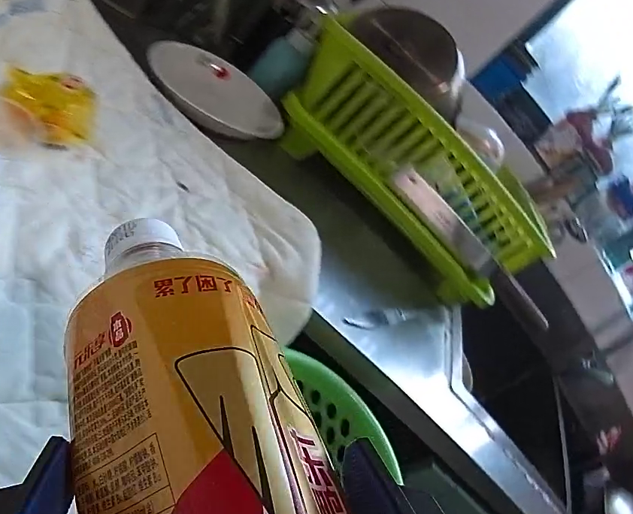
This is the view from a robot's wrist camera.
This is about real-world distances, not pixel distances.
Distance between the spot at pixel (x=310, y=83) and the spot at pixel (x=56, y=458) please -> Around 53.8cm, point to point.
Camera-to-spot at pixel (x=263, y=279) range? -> 39.7cm or so.
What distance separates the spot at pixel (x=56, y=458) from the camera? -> Its depth is about 8.6cm.
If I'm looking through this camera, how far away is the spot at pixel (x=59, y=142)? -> It's 30.5cm away.
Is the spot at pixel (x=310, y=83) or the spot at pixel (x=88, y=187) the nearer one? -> Pretty sure it's the spot at pixel (x=88, y=187).
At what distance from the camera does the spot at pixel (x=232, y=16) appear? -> Close to 66.4cm.
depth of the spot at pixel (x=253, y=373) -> It's roughly 10.0cm from the lens.
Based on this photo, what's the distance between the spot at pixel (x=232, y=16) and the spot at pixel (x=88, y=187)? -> Looks like 48.5cm.
